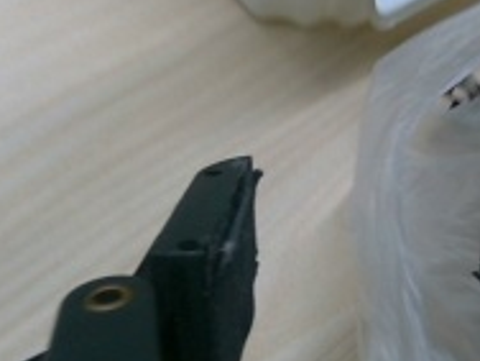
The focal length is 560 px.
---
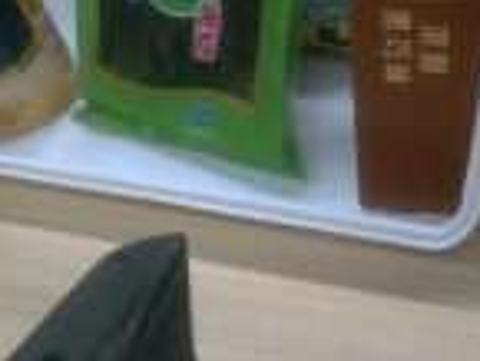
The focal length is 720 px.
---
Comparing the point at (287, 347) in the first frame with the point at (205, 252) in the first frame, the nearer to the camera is the point at (205, 252) in the first frame.
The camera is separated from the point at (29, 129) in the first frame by 0.23 meters.
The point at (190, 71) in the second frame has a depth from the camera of 0.27 meters.
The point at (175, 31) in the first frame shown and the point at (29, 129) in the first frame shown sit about 0.07 meters from each other.
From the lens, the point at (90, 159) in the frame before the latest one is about 0.22 meters away.
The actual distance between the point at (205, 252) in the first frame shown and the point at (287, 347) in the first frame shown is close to 0.13 meters.
